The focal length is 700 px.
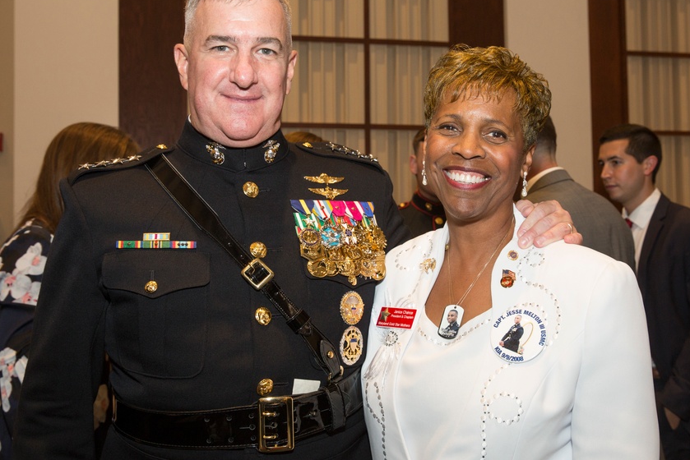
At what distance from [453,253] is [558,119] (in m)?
4.28

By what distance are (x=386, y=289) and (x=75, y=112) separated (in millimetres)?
3857

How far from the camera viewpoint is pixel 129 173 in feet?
5.36

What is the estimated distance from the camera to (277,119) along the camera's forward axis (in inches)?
65.5

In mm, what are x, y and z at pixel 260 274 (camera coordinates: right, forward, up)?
(-180, 1504, -95)

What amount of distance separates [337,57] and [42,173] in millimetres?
3342

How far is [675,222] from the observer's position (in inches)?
134

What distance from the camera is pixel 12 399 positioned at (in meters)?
2.35

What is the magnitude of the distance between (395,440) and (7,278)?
59.7 inches

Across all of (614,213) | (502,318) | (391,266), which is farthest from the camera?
(614,213)

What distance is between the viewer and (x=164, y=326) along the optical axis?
4.91ft

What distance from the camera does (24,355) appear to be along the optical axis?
235cm

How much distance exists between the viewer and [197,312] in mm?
1504

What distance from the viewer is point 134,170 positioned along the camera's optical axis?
165cm

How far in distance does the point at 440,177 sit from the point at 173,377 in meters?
0.74

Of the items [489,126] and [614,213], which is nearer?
[489,126]

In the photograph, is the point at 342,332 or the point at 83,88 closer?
the point at 342,332

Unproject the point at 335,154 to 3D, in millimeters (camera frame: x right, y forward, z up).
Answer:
(-24, 1846, 200)

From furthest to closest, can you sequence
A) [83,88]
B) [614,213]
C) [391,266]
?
[83,88] > [614,213] > [391,266]

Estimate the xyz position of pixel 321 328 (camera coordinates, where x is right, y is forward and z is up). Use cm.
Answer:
(-5, 158, -22)

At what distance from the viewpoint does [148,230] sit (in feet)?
5.07

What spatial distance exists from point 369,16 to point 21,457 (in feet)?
15.2

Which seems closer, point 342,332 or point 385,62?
point 342,332
